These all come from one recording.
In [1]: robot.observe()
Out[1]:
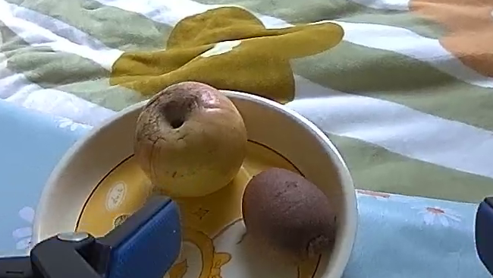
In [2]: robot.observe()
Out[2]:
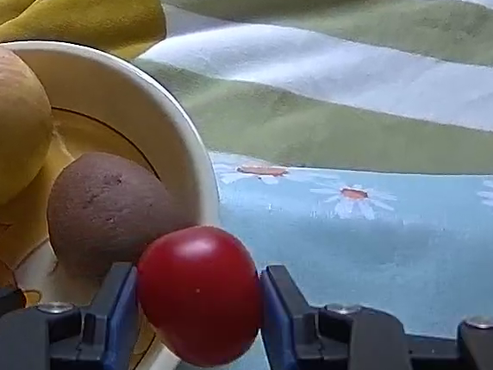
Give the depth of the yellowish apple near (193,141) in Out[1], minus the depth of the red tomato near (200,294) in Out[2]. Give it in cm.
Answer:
19 cm.
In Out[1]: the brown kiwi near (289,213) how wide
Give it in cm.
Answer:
6 cm.
